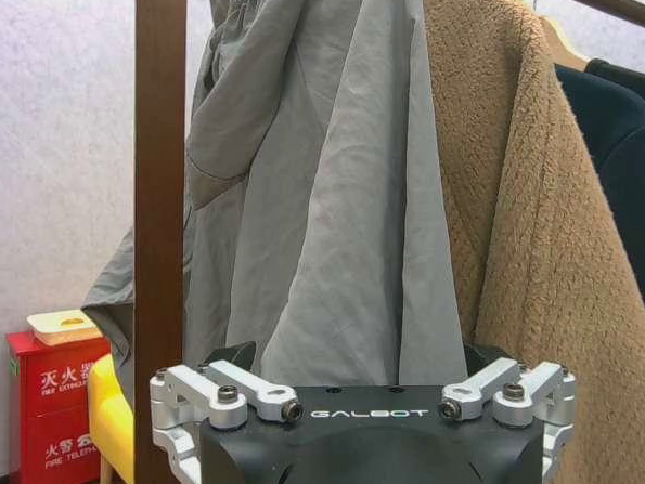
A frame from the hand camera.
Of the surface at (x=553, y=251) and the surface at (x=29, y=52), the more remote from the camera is the surface at (x=29, y=52).
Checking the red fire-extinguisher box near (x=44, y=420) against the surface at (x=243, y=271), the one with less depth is the surface at (x=243, y=271).
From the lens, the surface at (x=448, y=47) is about 9.0 inches away.
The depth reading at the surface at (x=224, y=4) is 12.0 inches.
